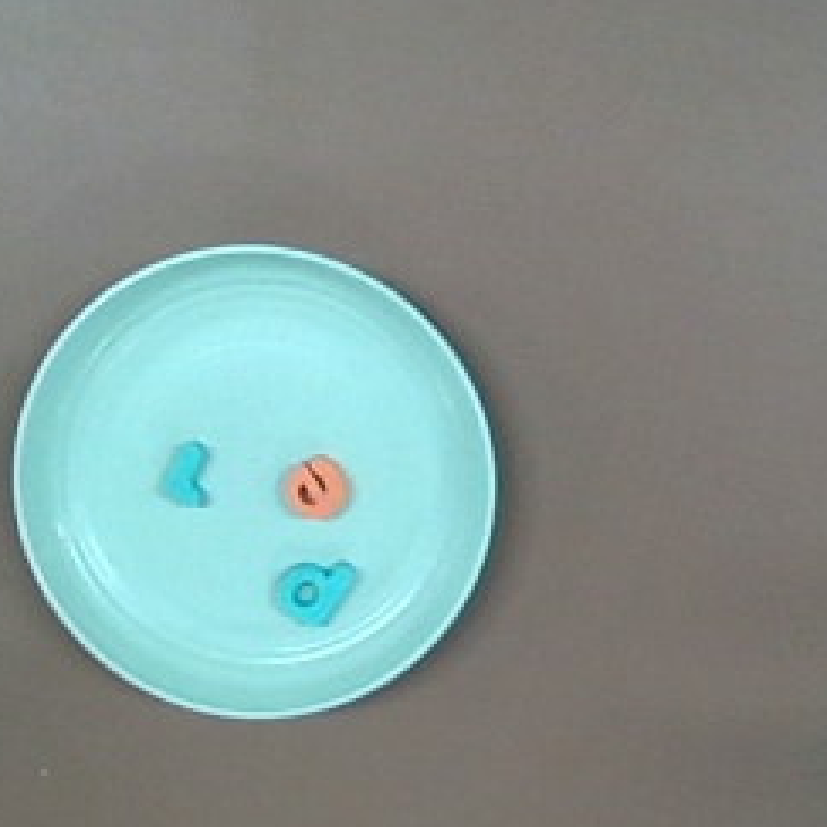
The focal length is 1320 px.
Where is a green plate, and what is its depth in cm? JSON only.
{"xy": [188, 557], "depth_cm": 56.4}
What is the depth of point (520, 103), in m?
0.540
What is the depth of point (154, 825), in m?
0.590
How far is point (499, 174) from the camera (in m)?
0.545
